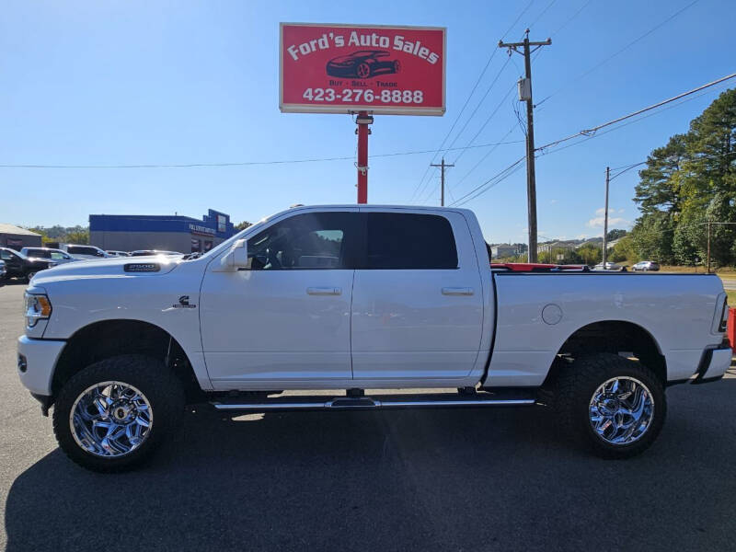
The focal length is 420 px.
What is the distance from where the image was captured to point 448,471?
10.6ft

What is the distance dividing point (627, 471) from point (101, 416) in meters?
4.12

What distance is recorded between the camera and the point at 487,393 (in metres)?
3.78

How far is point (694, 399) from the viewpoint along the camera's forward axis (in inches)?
198

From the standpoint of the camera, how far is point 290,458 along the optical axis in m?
3.47

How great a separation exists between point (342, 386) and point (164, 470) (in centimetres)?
151

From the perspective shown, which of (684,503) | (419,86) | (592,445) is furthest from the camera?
(419,86)

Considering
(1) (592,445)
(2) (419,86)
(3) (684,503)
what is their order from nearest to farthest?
(3) (684,503) < (1) (592,445) < (2) (419,86)

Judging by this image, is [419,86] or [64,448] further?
[419,86]

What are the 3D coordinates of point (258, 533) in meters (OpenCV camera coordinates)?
(-0.66, 1.53, 2.50)

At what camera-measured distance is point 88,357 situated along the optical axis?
141 inches

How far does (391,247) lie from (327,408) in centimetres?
142

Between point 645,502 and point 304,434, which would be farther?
point 304,434

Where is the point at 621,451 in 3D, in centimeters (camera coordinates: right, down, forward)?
(210, 145, 347)

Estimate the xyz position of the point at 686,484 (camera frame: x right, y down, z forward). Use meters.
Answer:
(2.35, 1.54, 3.09)

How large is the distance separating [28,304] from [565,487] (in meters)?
4.27

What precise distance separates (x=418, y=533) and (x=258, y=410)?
4.91 ft

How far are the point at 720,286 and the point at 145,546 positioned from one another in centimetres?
467

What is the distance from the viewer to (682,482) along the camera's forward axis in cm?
312

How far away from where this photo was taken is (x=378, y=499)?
287 centimetres

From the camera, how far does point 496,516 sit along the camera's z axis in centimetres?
267

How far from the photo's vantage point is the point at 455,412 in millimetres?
4629

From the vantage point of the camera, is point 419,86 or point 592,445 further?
point 419,86
